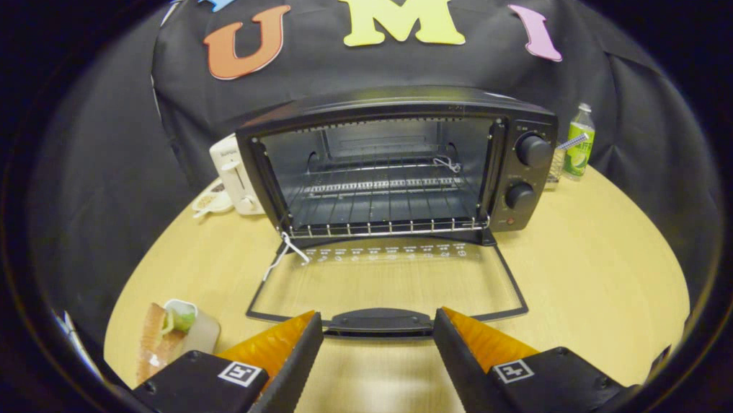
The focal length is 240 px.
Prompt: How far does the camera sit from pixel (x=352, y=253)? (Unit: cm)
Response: 27.7 cm

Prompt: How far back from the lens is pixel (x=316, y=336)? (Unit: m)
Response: 0.121 m

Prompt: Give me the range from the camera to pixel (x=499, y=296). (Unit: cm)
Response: 19.5 cm

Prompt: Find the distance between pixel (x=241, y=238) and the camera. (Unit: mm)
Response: 333 mm

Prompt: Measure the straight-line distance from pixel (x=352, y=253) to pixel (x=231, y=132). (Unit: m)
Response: 0.620 m

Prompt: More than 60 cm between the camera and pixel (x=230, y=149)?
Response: no

